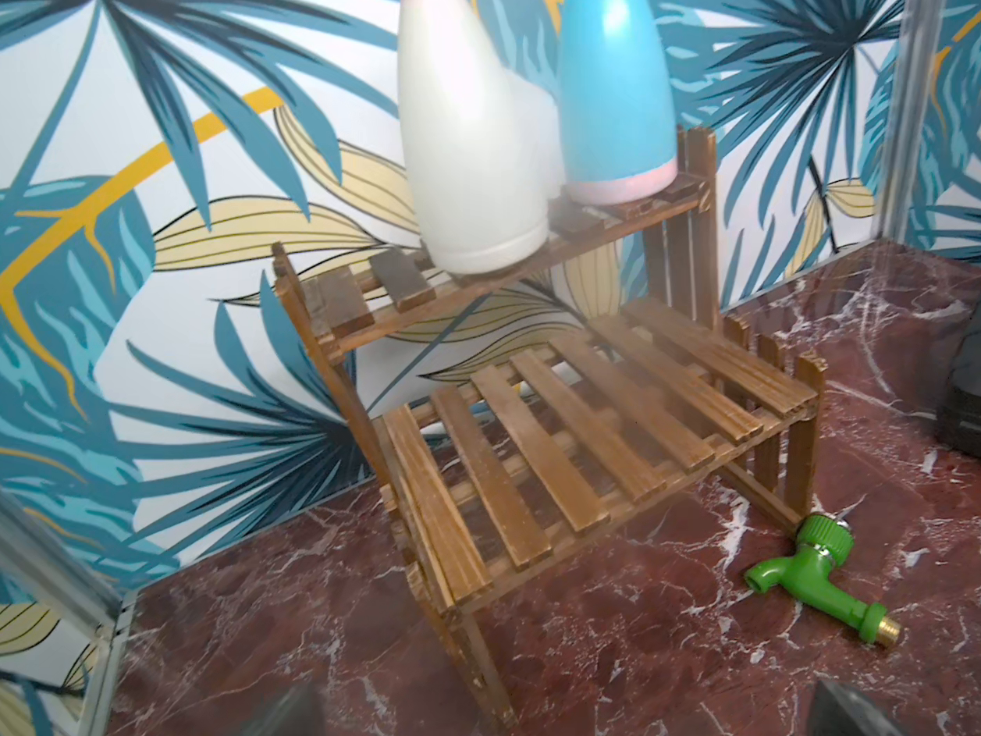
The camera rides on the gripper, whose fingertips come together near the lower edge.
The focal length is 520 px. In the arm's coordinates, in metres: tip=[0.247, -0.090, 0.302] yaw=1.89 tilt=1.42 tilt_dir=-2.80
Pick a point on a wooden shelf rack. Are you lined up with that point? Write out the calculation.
Wooden shelf rack: at (584, 447)
Where the gripper would land if lowered vertically: below the picture
Gap right in the picture ≈ -0.008 m
Gap up in the picture ≈ 0.247 m
Picture right, in the arm's axes = (cos(yaw), sin(yaw)) = (cos(1.89), sin(1.89)) = (-0.314, 0.949)
Picture up, in the arm's axes = (-sin(yaw), cos(yaw)) = (-0.949, -0.314)
Move = gap right · picture right + gap up · picture up = -0.008 · (-0.314, 0.949) + 0.247 · (-0.949, -0.314) = (-0.232, -0.085) m
Target = tip + move = (0.247, -0.090) + (-0.232, -0.085) = (0.015, -0.175) m
Distance to move = √((-0.232)² + (-0.085)²) = 0.247 m
Lined up (within 0.02 m)? 0.247 ≥ 0.02, so no
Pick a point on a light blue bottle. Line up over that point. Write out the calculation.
Light blue bottle: at (612, 73)
Where the gripper would land if lowered vertically: below the picture
Gap right in the picture ≈ 0.041 m
Gap up in the picture ≈ 0.339 m
Picture right, in the arm's axes = (cos(yaw), sin(yaw)) = (cos(1.89), sin(1.89)) = (-0.314, 0.949)
Picture up, in the arm's axes = (-sin(yaw), cos(yaw)) = (-0.949, -0.314)
Move = gap right · picture right + gap up · picture up = 0.041 · (-0.314, 0.949) + 0.339 · (-0.949, -0.314) = (-0.335, -0.068) m
Target = tip + move = (0.247, -0.090) + (-0.335, -0.068) = (-0.088, -0.158) m
Distance to move = √((-0.335)² + (-0.068)²) = 0.342 m
Lined up before the move (within 0.02 m)? 0.342 ≥ 0.02, so no
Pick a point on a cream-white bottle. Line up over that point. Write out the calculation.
Cream-white bottle: at (462, 130)
Where the gripper would land if lowered vertically: below the picture
Gap right in the picture ≈ -0.048 m
Gap up in the picture ≈ 0.266 m
Picture right, in the arm's axes = (cos(yaw), sin(yaw)) = (cos(1.89), sin(1.89)) = (-0.314, 0.949)
Picture up, in the arm's axes = (-sin(yaw), cos(yaw)) = (-0.949, -0.314)
Move = gap right · picture right + gap up · picture up = -0.048 · (-0.314, 0.949) + 0.266 · (-0.949, -0.314) = (-0.237, -0.129) m
Target = tip + move = (0.247, -0.090) + (-0.237, -0.129) = (0.010, -0.219) m
Distance to move = √((-0.237)² + (-0.129)²) = 0.270 m
Lined up before the move (within 0.02 m)? 0.270 ≥ 0.02, so no
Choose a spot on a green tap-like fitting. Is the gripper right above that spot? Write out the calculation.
Green tap-like fitting: at (812, 575)
Where the gripper would land if lowered vertically: below the picture
Gap right in the picture ≈ 0.154 m
Gap up in the picture ≈ 0.214 m
Picture right, in the arm's axes = (cos(yaw), sin(yaw)) = (cos(1.89), sin(1.89)) = (-0.314, 0.949)
Picture up, in the arm's axes = (-sin(yaw), cos(yaw)) = (-0.949, -0.314)
Move = gap right · picture right + gap up · picture up = 0.154 · (-0.314, 0.949) + 0.214 · (-0.949, -0.314) = (-0.251, 0.079) m
Target = tip + move = (0.247, -0.090) + (-0.251, 0.079) = (-0.004, -0.011) m
Distance to move = √((-0.251)² + 0.079²) = 0.263 m
Lined up (within 0.02 m)? 0.263 ≥ 0.02, so no
